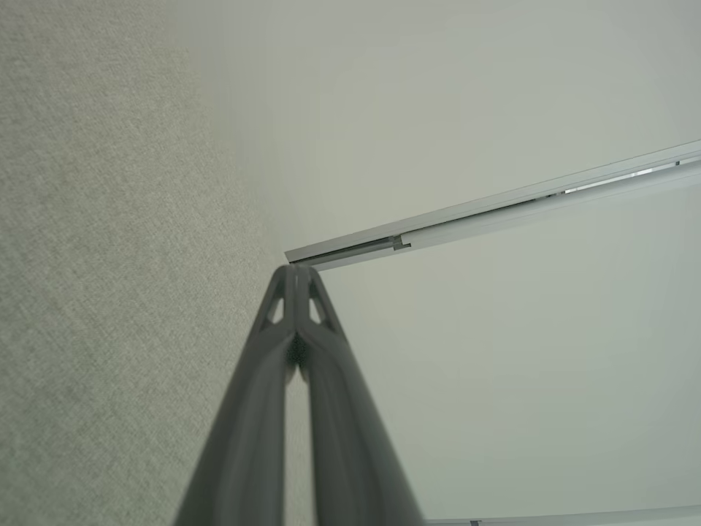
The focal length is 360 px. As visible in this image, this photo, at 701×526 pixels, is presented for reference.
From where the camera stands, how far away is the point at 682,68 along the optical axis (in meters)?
0.533

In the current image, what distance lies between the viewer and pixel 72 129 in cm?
16.1

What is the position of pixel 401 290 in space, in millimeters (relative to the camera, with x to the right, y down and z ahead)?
(95, 50, 684)

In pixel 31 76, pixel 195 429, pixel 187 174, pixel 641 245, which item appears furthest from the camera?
pixel 641 245

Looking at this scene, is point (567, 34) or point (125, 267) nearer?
point (125, 267)

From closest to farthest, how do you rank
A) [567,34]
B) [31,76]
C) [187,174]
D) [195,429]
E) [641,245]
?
1. [31,76]
2. [195,429]
3. [187,174]
4. [567,34]
5. [641,245]

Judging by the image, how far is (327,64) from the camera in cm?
54.7

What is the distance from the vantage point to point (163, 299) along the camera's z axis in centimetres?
19.4

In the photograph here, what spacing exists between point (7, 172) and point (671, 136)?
0.792 meters

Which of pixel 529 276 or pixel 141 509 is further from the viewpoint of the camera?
pixel 529 276

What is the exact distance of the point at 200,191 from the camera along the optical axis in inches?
10.20

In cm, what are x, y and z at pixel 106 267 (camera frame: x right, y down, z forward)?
(-12.2, 0.2, 16.3)

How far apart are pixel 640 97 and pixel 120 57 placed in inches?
27.07

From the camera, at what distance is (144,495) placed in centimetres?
15.6

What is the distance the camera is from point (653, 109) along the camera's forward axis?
562 millimetres

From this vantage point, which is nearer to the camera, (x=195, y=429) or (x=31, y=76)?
(x=31, y=76)

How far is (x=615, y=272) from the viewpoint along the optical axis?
62.6cm

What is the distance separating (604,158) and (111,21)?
0.681 meters

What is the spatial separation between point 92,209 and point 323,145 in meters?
0.497

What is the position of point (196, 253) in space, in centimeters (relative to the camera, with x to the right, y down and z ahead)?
(-10.6, -0.6, 23.5)

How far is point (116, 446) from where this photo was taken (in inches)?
5.83

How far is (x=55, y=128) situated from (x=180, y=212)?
0.088 meters

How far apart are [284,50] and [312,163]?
0.612 ft
